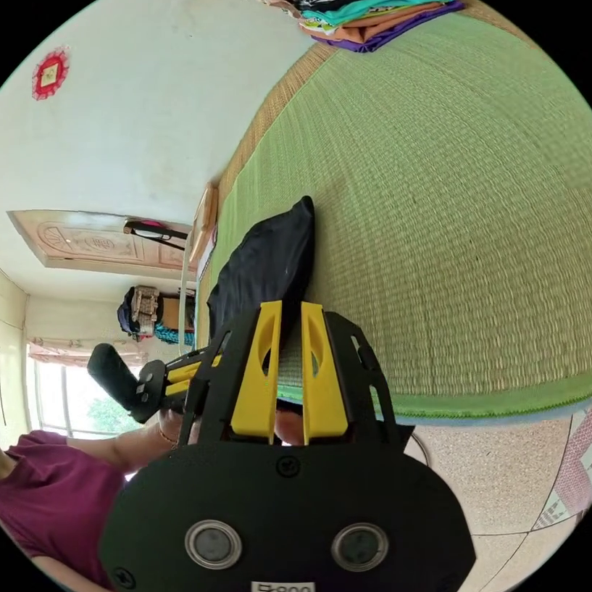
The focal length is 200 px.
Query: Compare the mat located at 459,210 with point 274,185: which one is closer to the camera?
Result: mat located at 459,210
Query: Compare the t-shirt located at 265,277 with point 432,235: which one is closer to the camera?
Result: point 432,235
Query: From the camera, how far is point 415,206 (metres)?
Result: 0.193
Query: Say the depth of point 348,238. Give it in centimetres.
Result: 27.4
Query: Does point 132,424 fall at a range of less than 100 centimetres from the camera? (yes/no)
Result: No
